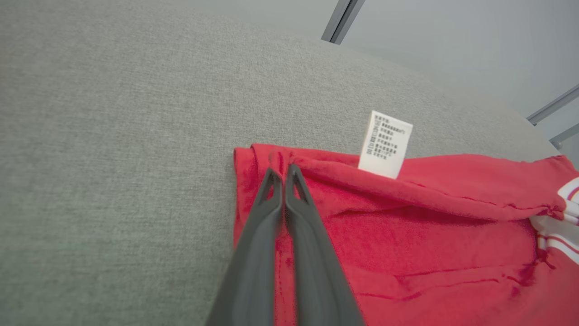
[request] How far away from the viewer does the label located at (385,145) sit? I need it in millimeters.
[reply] 120 millimeters
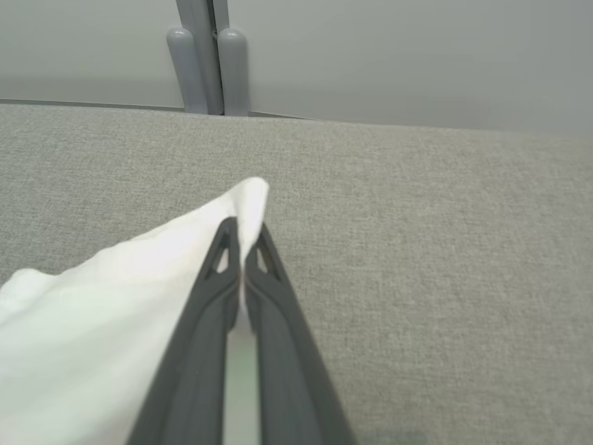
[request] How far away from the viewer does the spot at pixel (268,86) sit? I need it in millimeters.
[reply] 510 millimeters
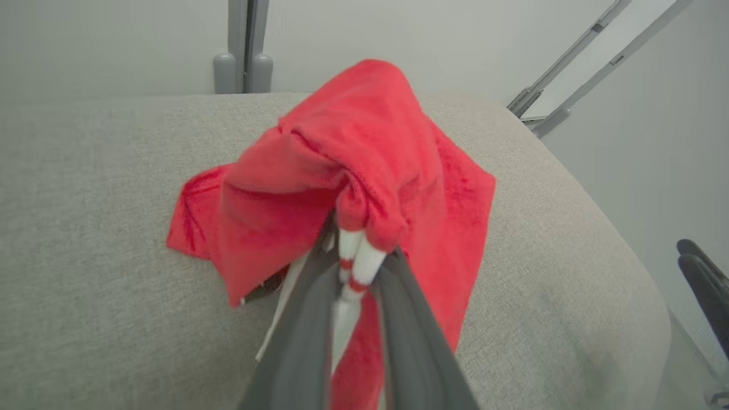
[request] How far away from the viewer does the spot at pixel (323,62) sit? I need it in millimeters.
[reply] 597 millimeters
